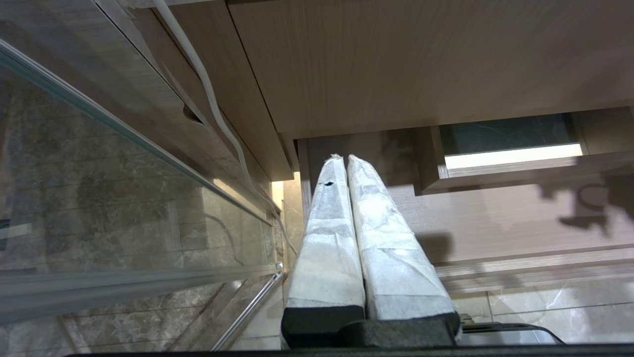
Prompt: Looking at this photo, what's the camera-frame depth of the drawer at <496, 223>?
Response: roughly 0.656 meters

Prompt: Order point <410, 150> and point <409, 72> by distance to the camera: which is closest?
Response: point <409, 72>

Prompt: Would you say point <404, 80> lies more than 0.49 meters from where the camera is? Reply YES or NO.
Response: NO

